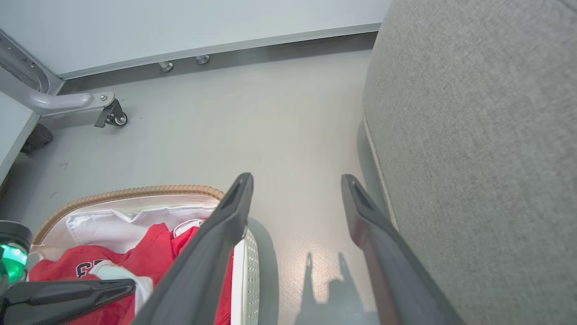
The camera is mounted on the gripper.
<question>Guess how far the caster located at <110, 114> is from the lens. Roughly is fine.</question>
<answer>51 cm</answer>
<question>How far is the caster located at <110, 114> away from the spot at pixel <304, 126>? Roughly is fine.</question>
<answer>46 cm</answer>
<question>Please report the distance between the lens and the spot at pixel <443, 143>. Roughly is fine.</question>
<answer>15 cm</answer>
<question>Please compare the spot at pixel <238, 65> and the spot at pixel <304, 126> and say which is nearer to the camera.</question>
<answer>the spot at pixel <304, 126></answer>
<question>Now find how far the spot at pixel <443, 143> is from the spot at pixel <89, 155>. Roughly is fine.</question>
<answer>71 cm</answer>
